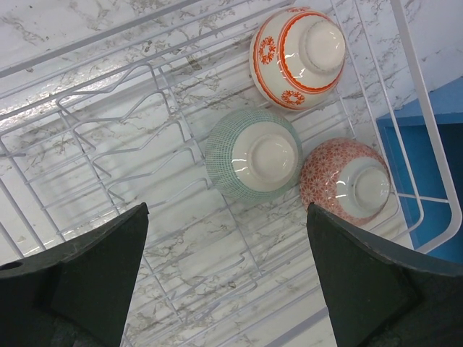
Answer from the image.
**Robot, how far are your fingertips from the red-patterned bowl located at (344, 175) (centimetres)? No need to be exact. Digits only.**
20

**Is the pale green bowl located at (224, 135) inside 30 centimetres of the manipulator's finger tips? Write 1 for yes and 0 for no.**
1

